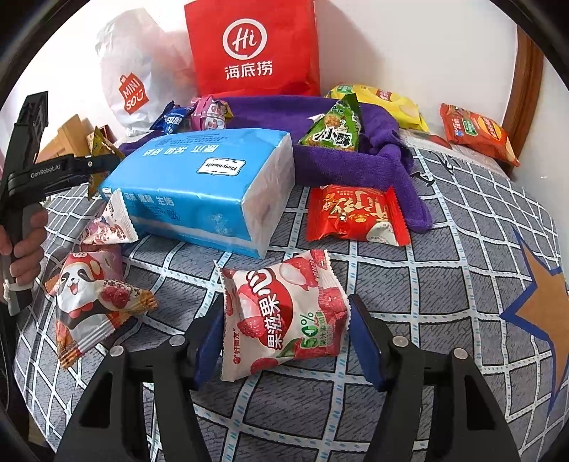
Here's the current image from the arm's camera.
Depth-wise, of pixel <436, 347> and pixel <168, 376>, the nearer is pixel <168, 376>.
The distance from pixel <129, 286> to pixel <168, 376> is 7.0cm.
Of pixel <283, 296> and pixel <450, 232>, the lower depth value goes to pixel <283, 296>.
